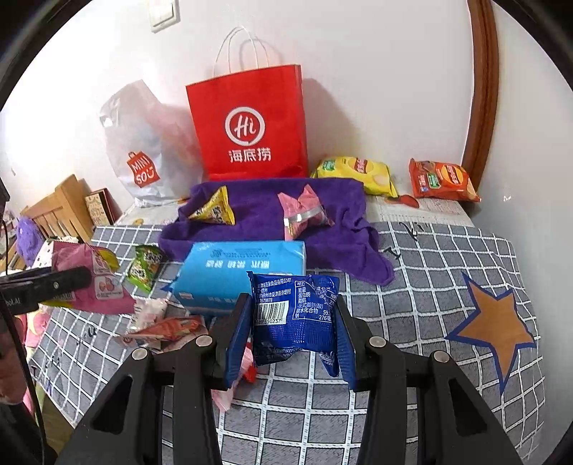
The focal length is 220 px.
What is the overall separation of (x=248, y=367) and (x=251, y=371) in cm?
1.3

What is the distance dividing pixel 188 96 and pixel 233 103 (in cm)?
10.3

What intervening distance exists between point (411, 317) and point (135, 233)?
1.731 feet

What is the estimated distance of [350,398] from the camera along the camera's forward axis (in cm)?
17.3

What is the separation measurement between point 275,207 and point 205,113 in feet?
0.822

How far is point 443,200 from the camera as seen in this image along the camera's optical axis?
0.430 m

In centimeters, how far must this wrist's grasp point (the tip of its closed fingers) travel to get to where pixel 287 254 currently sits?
12.8

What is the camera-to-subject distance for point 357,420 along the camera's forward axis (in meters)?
0.156

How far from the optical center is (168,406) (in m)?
0.167

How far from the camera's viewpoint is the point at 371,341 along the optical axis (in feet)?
0.241

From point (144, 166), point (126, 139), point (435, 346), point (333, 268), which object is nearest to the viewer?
point (435, 346)

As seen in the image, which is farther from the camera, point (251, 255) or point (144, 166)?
point (144, 166)

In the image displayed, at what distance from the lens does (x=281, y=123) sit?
1.236 ft

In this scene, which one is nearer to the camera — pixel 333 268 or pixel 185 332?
pixel 185 332

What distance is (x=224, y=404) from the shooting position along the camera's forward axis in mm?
161

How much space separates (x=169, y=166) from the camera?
0.424 metres

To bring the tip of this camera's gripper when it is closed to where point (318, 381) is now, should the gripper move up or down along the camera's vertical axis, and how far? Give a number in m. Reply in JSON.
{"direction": "down", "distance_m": 0.109}

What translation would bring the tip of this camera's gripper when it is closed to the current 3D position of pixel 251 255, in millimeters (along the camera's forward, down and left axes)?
(128, -22, 47)

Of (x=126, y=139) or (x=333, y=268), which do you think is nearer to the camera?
(x=333, y=268)

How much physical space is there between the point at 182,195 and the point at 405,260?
1.645 ft

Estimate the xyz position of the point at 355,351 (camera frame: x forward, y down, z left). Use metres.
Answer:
(0.070, 0.039, -0.023)

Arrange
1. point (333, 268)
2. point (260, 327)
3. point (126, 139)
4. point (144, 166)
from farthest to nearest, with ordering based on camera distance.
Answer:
point (144, 166) > point (126, 139) > point (333, 268) > point (260, 327)

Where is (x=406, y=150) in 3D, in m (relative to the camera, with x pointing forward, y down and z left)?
(0.480, -0.241, -0.300)

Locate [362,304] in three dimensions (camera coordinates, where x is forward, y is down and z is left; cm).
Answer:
(26.1, 7.8, -9.0)

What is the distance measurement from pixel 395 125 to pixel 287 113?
0.282m

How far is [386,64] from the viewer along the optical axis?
34.3 cm

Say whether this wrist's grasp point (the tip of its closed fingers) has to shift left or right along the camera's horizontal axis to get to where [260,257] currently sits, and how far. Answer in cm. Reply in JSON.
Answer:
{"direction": "left", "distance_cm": 3.7}
